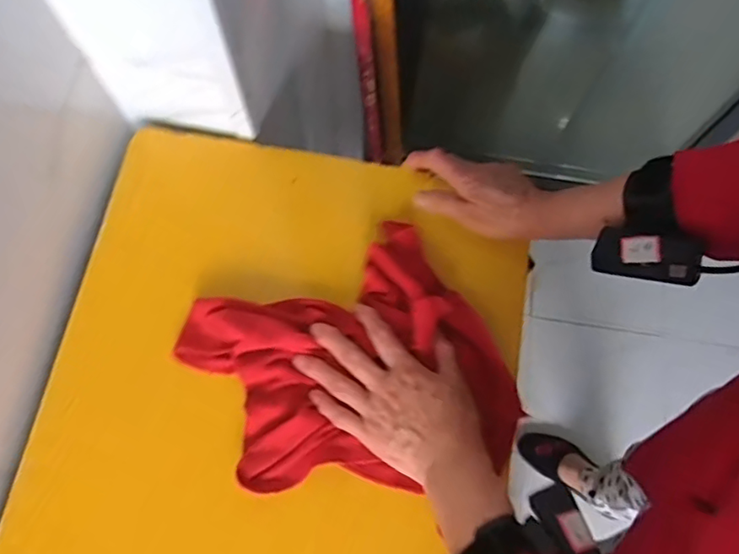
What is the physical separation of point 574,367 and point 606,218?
907 millimetres

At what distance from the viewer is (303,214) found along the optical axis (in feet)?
1.795

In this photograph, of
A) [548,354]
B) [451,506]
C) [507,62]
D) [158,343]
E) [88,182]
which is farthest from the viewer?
[507,62]

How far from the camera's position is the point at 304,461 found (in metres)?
0.466

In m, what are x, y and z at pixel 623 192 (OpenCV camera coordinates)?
(0.193, -0.064, 0.434)

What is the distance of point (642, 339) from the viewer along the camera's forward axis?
1274mm

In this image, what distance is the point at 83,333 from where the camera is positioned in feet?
1.647

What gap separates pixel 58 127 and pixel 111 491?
339mm

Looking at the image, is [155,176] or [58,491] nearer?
[58,491]

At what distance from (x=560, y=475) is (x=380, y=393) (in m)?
0.831

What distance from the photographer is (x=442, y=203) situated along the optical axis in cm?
50.9

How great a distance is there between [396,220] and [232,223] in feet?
0.513

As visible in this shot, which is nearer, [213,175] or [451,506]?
[451,506]

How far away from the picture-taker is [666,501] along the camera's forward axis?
1.309ft

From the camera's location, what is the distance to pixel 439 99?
1.480 metres

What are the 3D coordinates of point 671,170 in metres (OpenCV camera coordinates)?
(0.224, -0.079, 0.423)

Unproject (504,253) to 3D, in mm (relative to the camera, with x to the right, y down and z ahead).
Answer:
(123, -21, 521)

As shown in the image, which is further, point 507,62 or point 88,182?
point 507,62

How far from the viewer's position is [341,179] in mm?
550

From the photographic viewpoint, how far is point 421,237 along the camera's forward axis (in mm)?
530

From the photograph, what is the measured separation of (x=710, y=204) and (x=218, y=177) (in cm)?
41.3

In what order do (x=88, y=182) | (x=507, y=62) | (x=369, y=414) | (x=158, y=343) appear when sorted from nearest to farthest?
(x=369, y=414) → (x=158, y=343) → (x=88, y=182) → (x=507, y=62)

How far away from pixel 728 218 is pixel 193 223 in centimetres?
43.6
